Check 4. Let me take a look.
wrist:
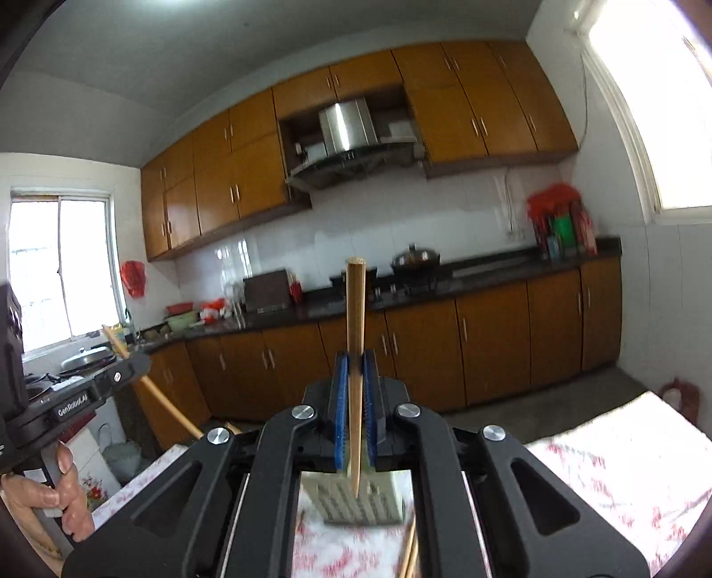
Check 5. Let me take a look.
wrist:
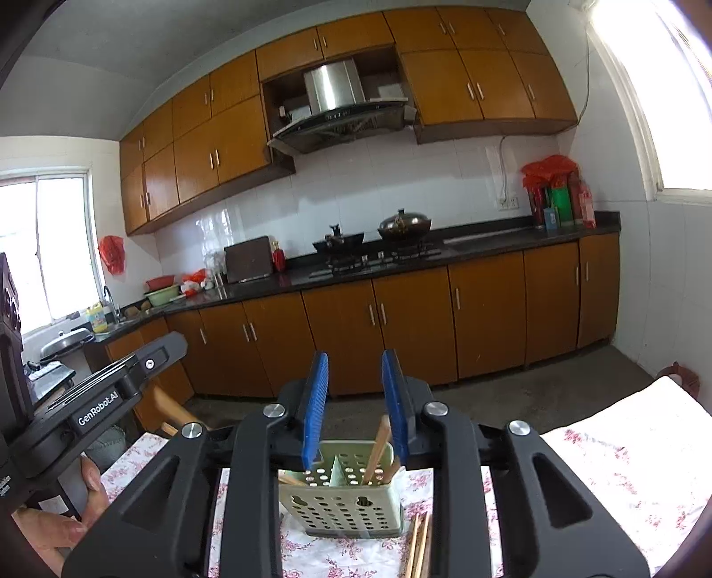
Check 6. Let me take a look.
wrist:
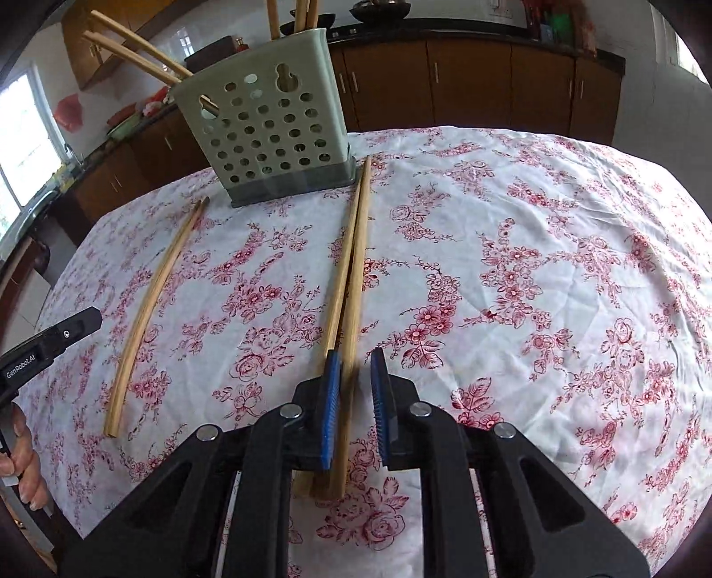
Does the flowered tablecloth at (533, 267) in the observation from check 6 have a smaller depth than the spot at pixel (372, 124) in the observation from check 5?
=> yes
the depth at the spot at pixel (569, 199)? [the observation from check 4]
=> 139 centimeters
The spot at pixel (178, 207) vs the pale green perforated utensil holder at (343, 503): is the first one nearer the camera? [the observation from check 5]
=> no
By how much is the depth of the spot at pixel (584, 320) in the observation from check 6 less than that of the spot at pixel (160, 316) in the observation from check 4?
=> 201 centimeters
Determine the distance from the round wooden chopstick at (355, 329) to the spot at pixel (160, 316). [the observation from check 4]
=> 275 centimeters
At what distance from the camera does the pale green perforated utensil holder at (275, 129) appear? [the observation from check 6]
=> 19 centimeters
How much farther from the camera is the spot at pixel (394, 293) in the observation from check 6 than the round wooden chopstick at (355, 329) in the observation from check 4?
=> 4 centimeters
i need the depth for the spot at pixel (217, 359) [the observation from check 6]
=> 15 centimeters
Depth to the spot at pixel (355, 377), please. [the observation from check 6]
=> 13 centimeters
